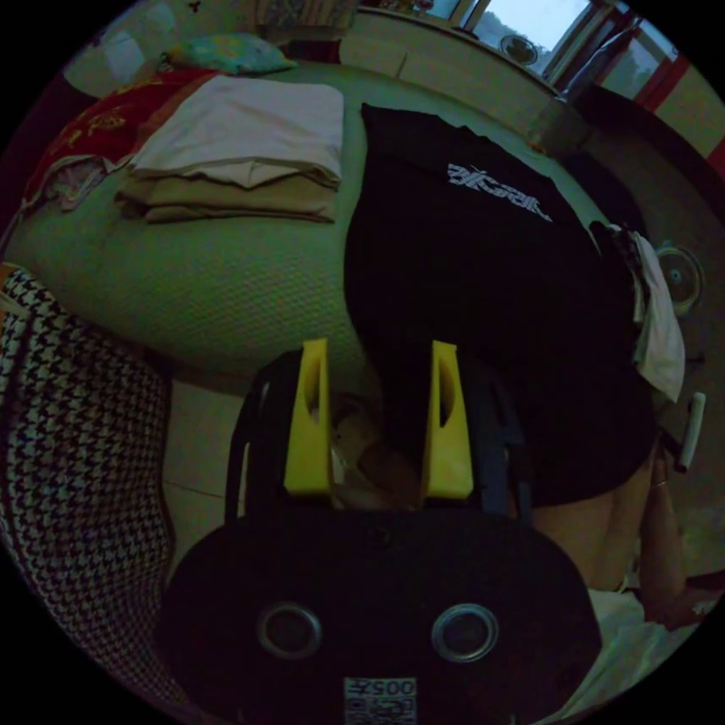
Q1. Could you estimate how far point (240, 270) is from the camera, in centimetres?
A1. 36.6 cm.

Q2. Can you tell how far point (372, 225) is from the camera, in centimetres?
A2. 41.9 cm.

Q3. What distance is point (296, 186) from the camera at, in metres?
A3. 0.383 m.

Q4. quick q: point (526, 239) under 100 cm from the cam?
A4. Yes.

